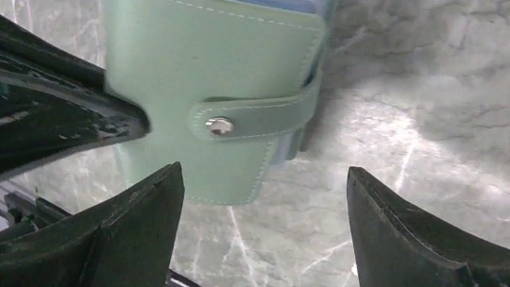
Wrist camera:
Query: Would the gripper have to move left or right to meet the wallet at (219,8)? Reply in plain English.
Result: With the gripper as reference, the wallet at (219,8) sits to the left.
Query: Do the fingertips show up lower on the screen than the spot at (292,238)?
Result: No.
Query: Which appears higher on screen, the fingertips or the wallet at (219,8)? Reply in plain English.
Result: The wallet at (219,8) is higher in the picture.
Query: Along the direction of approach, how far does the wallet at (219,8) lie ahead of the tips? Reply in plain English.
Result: The forward distance from the fingertips along the tool axis to the wallet at (219,8) is 2.4 centimeters.
